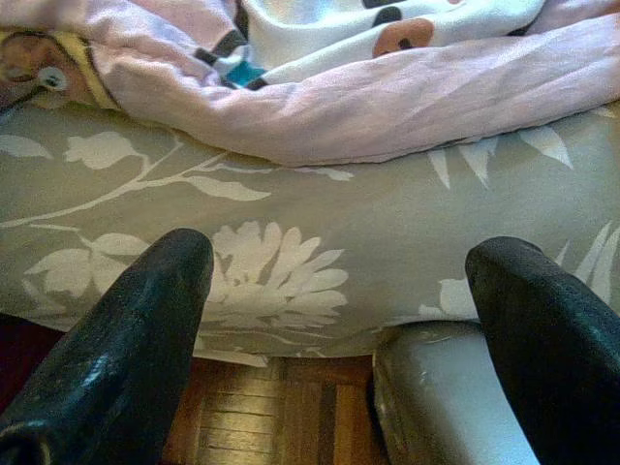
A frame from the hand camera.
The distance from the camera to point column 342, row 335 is 11in.
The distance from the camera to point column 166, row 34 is 8in.
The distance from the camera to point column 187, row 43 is 8in.
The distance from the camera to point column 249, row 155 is 8in.
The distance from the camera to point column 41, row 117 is 9in.
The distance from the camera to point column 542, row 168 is 8in.
